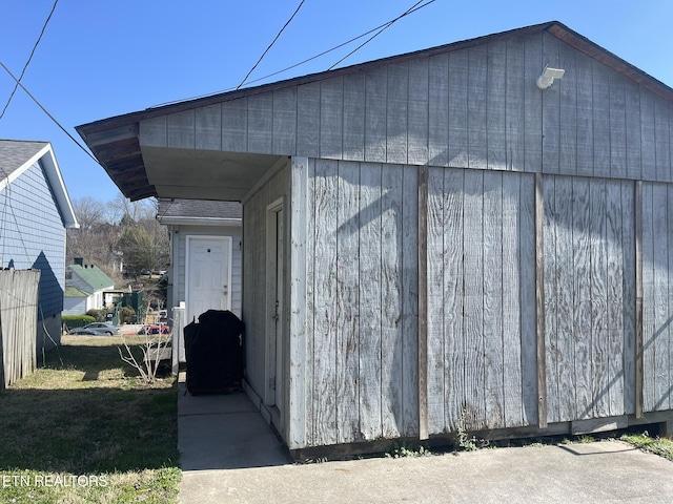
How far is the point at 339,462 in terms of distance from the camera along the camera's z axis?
4.14 meters

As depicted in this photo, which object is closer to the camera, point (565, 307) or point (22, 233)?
point (565, 307)

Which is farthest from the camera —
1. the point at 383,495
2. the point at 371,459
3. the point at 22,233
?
the point at 22,233

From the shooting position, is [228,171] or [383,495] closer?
[383,495]

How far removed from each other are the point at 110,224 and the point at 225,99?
2093 inches

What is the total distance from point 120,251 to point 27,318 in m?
37.5

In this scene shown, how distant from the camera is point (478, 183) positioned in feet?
15.0

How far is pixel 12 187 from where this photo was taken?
33.5 ft

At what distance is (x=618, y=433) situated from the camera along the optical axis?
16.6 ft

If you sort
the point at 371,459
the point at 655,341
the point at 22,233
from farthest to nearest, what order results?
the point at 22,233 → the point at 655,341 → the point at 371,459

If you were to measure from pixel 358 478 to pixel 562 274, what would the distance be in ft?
8.47

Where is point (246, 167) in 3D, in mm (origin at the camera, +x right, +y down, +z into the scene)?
(-861, -810, 4914)

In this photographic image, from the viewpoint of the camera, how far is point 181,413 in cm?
554

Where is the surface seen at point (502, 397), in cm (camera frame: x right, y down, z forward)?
(146, 128, 451)

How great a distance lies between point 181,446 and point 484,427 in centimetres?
264

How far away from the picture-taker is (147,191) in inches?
246

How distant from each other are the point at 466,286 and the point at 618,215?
1.73 meters

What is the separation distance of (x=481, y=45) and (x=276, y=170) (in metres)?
2.17

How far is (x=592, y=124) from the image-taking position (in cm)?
483

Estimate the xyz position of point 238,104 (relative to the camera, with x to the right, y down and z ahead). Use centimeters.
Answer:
(-78, -117, 408)

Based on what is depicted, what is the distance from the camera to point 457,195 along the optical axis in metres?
4.50

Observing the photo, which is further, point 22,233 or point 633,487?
point 22,233

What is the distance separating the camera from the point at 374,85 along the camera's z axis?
4.35 meters
